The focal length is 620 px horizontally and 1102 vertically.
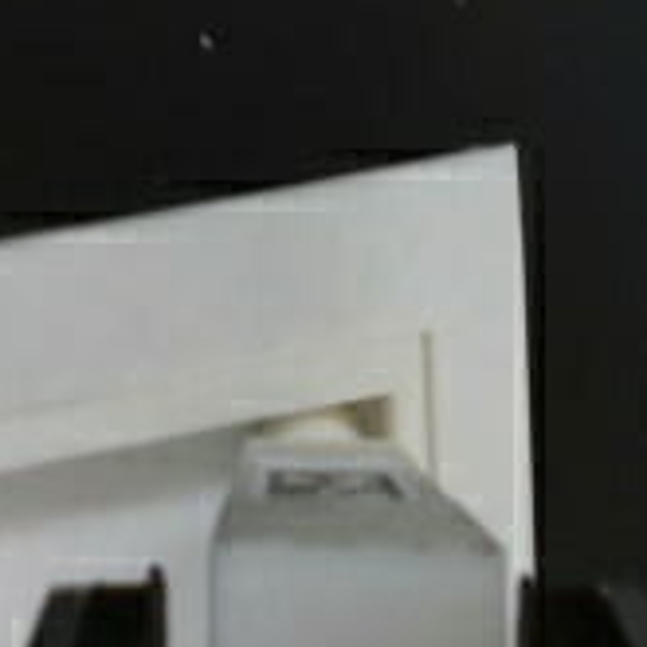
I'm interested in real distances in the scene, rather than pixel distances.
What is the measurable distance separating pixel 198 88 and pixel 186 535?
6.4 cm

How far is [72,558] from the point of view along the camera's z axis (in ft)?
0.51

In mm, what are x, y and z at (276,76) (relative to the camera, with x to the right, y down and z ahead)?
(-12, -35, 154)

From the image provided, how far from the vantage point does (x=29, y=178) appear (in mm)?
151

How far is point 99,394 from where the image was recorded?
128mm

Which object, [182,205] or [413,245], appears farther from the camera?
[182,205]

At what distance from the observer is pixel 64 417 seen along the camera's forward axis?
0.421 feet

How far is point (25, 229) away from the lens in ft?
0.50

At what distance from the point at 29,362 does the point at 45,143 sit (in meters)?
0.04

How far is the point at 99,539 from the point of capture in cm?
15.6

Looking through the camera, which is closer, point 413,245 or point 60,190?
point 413,245

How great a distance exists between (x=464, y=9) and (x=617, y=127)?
0.04 m

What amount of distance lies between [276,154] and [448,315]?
50 mm

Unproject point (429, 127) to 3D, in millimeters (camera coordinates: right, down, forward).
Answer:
(27, -28, 158)

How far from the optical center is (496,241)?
133 mm

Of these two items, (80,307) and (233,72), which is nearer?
(80,307)

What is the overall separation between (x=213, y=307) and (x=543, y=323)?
0.287 ft

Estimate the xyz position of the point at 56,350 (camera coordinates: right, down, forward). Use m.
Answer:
(-0.055, 0.003, 0.127)

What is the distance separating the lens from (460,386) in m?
0.13

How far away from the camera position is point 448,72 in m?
0.16

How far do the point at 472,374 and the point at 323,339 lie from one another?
3.2 cm
